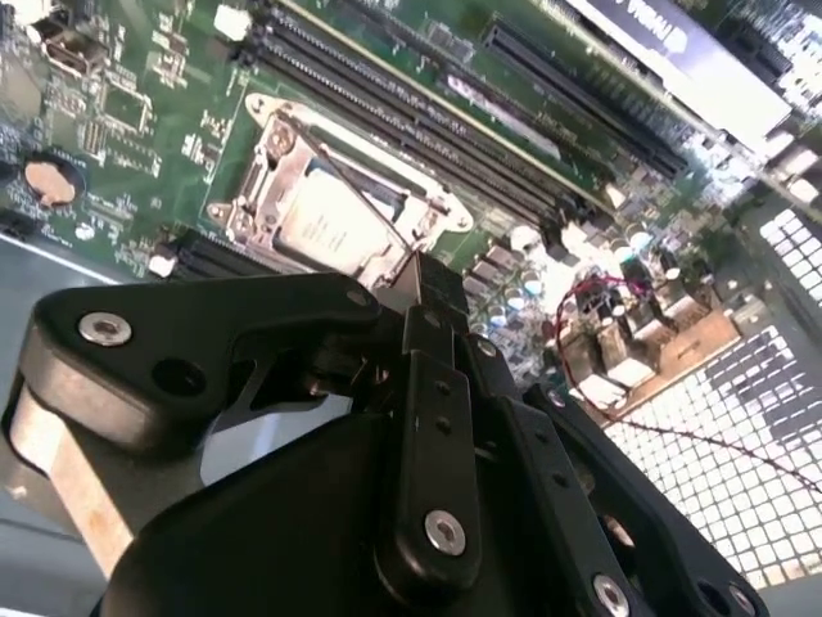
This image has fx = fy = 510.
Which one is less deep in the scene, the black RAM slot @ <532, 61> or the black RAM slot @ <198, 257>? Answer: The black RAM slot @ <532, 61>
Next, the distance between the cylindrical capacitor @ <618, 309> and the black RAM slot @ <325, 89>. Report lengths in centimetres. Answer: 15.8 cm
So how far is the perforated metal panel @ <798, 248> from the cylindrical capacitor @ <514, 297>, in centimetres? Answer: 10.9 cm
